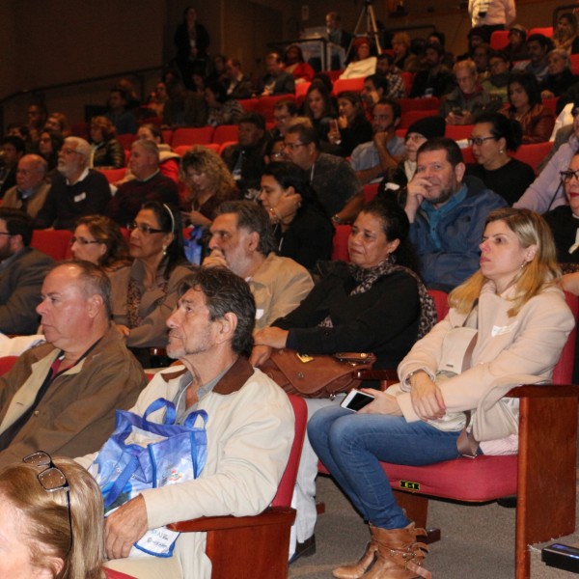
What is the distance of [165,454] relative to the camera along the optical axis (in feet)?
6.68

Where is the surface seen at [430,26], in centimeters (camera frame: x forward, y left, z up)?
(1174, -184, 342)

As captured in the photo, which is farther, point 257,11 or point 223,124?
point 257,11

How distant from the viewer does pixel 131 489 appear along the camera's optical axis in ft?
6.70

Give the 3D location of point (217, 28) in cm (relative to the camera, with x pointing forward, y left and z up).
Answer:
(1274, 102, 369)

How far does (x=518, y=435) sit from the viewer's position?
2506 mm

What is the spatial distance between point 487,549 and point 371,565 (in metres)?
0.47

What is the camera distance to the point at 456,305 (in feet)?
9.67

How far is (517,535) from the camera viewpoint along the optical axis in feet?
8.06

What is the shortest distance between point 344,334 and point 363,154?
324 centimetres

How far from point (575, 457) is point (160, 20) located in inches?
441

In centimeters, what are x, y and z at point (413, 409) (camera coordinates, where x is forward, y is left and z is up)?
(266, -37, -35)

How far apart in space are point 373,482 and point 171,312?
1460 mm

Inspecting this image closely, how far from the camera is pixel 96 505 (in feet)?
4.41

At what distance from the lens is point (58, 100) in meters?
12.7

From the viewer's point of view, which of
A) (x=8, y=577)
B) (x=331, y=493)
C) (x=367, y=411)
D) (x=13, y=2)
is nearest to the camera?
(x=8, y=577)

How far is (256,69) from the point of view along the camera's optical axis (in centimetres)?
1354

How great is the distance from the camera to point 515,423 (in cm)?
256

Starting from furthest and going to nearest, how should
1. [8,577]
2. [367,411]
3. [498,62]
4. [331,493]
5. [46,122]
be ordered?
[46,122] → [498,62] → [331,493] → [367,411] → [8,577]

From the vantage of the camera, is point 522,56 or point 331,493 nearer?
point 331,493

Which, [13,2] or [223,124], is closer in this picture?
[223,124]

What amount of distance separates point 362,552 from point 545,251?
1.15 metres

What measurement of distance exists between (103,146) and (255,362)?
17.5 feet
